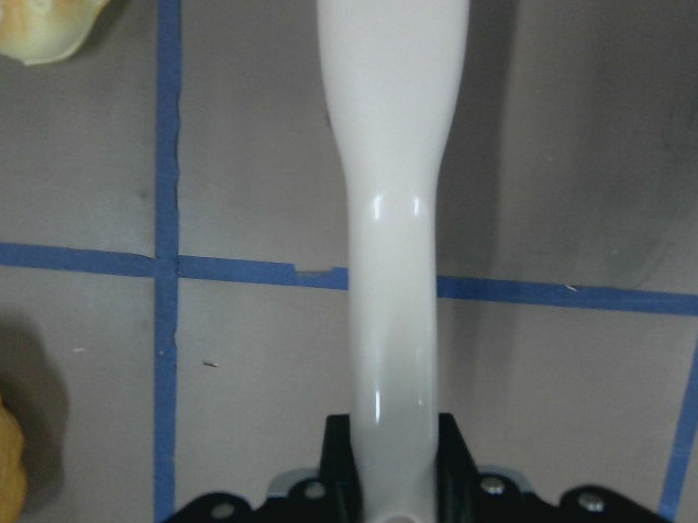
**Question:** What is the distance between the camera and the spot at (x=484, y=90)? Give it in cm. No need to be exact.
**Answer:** Seen from the camera, the spot at (x=484, y=90) lies at a depth of 21 centimeters.

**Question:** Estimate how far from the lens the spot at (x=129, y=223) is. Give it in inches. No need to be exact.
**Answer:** The z-distance from the camera to the spot at (x=129, y=223) is 8 inches.

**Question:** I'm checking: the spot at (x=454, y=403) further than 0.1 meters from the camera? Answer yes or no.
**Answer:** yes

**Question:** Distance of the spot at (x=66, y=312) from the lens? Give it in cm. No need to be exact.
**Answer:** The camera is separated from the spot at (x=66, y=312) by 22 centimeters.

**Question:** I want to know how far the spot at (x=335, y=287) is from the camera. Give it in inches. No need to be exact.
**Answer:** Looking through the camera, the spot at (x=335, y=287) is about 9 inches away.

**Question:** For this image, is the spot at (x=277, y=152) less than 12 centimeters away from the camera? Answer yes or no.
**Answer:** no

